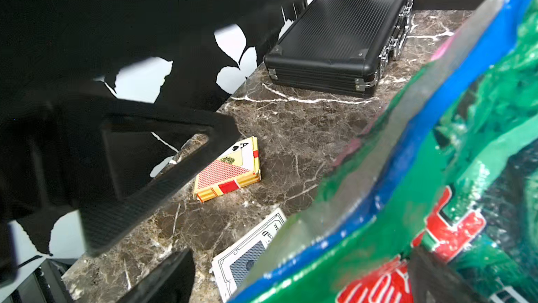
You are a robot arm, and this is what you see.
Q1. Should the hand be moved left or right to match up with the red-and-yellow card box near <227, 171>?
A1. left

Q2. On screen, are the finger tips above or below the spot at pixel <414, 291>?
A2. above

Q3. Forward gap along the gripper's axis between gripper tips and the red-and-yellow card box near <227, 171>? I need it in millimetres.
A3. 209

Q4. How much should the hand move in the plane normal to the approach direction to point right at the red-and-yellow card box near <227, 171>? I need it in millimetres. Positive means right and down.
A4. [-104, 116]

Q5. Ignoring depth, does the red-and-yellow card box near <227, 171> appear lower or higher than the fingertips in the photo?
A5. higher

